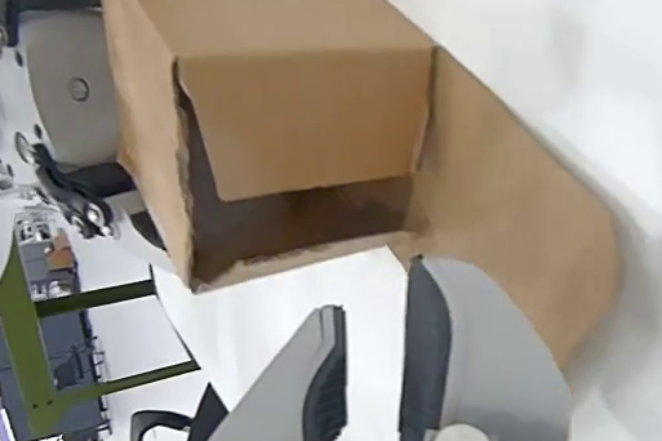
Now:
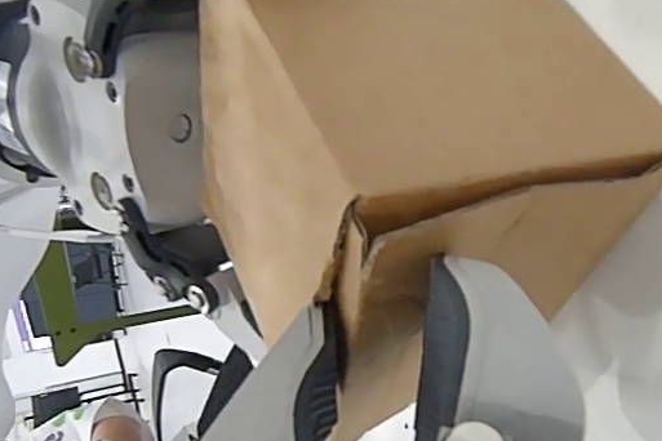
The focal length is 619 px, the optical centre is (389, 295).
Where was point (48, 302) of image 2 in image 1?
[22, 374]
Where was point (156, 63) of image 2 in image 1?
[52, 35]
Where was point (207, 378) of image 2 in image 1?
[181, 436]
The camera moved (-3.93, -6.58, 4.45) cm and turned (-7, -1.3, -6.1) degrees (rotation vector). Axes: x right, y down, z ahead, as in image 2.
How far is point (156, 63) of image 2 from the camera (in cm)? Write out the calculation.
In image 1: (52, 35)
Lens distortion: small
Corrected for the turn = (52, 35) rotated by (7, 1.3, 6.1) degrees = (84, -92)
Parallax in y = -92 − 63 = -155 px
Pixels from centre = -92 − 295 = -387 px
Depth = (focal length × move down − pixels from centre × move ahead) / parallax = (619 × (-6.58) − (-387) × 4.45) / (-155) = (-4073.02 − (-1722.15)) / (-155) = -2350.87 / (-155) = 15.2 cm
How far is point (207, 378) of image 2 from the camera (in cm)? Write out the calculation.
In image 1: (181, 436)
Lens distortion: small
Corrected for the turn = (181, 436) rotated by (7, 1.3, 6.1) degrees = (191, 336)
Parallax in y = 336 − 378 = -42 px
Pixels from centre = 336 − 295 = 41 px
Depth = (focal length × move down − pixels from centre × move ahead) / parallax = (619 × (-6.58) − 41 × 4.45) / (-42) = (-4073.02 − 182.45) / (-42) = -4255.47 / (-42) = 101.3 cm
